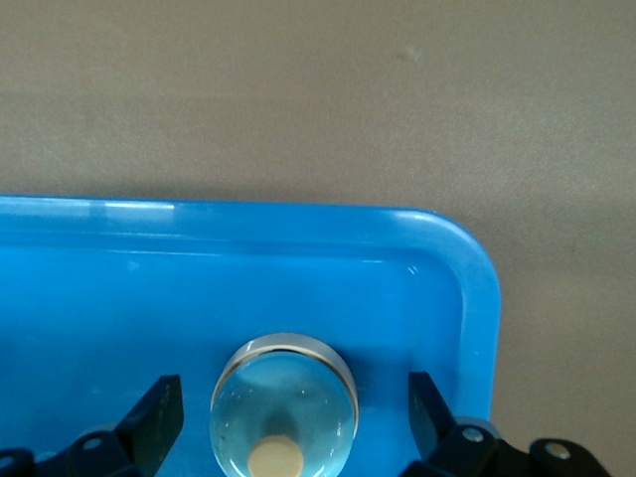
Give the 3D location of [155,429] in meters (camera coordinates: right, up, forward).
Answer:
(-0.054, -0.062, 0.124)

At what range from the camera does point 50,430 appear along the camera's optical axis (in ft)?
0.59

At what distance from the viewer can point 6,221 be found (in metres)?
0.14

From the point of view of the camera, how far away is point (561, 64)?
154mm

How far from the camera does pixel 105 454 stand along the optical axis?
0.10 metres

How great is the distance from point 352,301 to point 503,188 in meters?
0.08

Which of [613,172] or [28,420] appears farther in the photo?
[28,420]

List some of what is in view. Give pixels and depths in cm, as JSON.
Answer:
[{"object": "bell", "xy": [285, 410], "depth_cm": 13.9}]

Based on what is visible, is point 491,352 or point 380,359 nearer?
point 491,352

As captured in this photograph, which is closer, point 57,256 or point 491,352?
point 491,352

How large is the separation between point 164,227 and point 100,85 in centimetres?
7.4

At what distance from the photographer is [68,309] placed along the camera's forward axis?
172 millimetres

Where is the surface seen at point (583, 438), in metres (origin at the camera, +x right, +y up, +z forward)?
(0.121, -0.092, 0.176)

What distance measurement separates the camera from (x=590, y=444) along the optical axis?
17.6cm

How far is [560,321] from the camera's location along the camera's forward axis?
168 millimetres

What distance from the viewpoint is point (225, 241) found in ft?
0.46

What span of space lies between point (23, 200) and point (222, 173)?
0.235 ft

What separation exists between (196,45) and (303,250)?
96 mm
